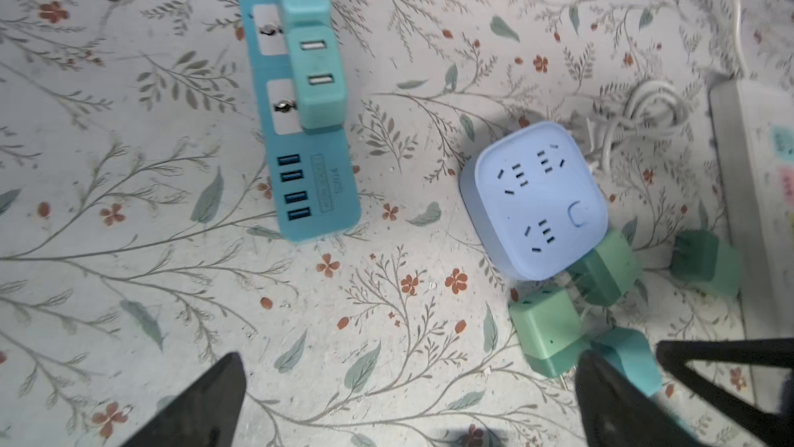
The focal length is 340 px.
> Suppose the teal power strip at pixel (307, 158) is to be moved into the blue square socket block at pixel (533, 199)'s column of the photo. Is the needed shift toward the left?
no
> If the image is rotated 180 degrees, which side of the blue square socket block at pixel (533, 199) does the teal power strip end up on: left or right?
right
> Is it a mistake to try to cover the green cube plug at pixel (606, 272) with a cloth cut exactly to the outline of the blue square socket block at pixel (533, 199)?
no
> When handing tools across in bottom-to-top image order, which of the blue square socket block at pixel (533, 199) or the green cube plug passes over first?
the green cube plug
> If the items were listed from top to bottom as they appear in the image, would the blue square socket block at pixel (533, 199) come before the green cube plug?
yes
